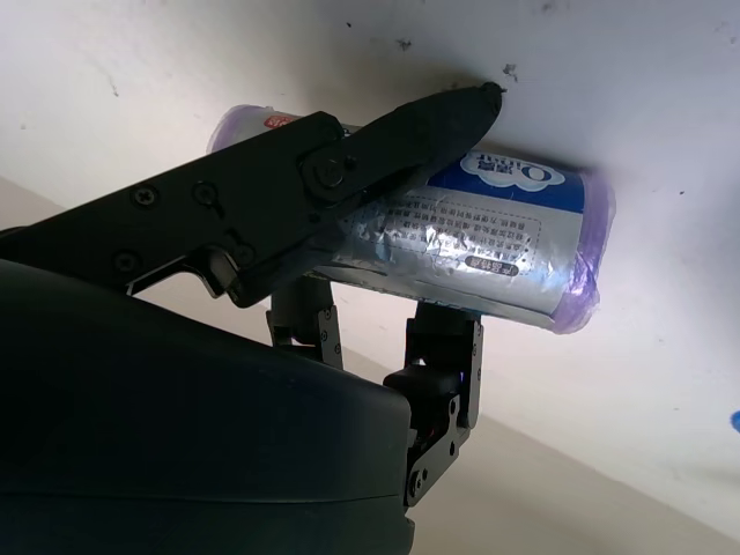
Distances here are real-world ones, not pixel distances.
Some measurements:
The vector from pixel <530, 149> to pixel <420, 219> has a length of 51mm.
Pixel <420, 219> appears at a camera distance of 111mm.
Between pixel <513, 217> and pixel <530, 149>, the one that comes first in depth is pixel <513, 217>.
